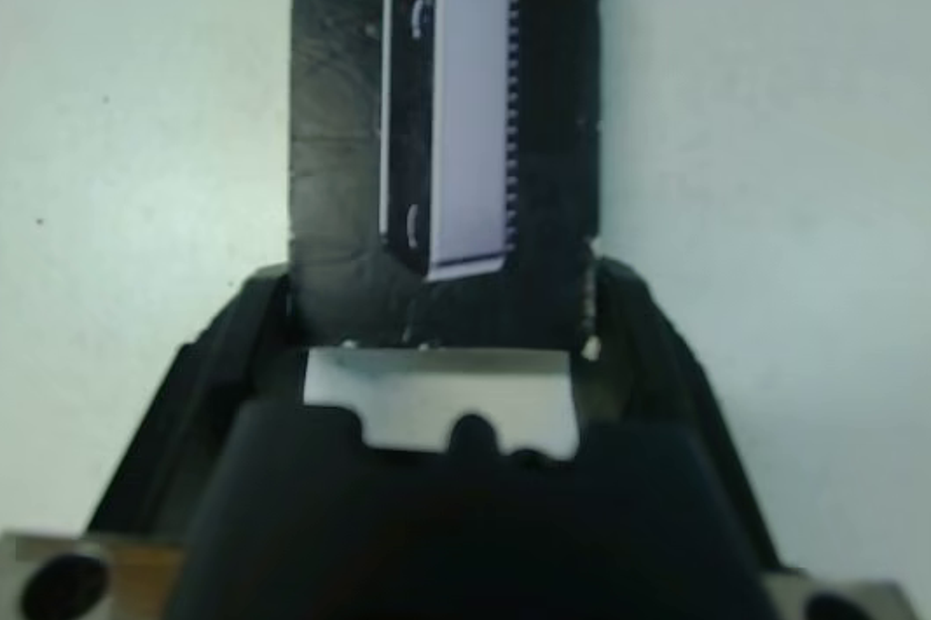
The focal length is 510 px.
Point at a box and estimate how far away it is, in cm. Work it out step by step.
Location: (446, 123)
Edges: (290, 123), (598, 123)
Size in the image = 598 - 290 = 308 px
Physical size ~ 5.9 cm
Distance from the camera = focal length * physical size / size in the image = 510 * 5.9 / 308 = 9.8 cm
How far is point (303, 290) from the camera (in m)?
0.097
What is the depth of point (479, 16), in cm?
9.9
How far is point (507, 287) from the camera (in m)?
0.096
